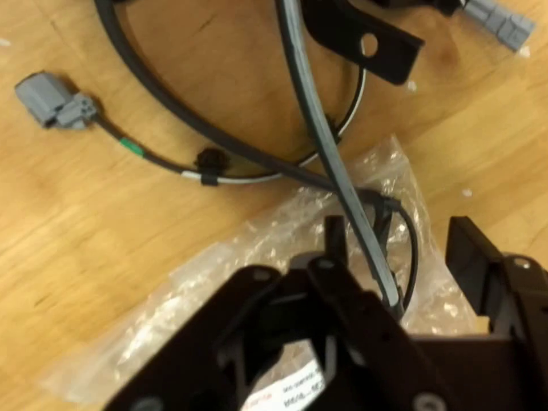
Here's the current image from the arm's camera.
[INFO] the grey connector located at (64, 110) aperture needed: 0.026 meters.
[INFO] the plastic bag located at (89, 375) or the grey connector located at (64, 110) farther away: The plastic bag.
